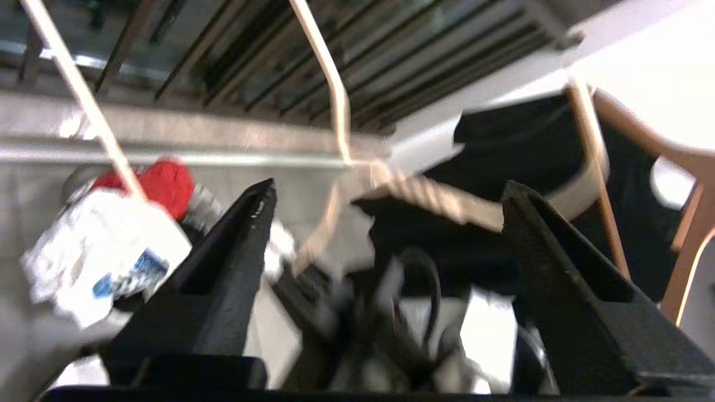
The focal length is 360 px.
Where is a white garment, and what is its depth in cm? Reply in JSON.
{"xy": [113, 247], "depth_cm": 71.9}
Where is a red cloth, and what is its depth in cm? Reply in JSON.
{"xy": [167, 179], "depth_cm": 88.2}
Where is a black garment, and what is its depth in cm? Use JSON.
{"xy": [520, 137], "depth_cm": 76.1}
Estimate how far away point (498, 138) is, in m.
0.790
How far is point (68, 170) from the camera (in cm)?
105.7
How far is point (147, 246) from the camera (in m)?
0.750
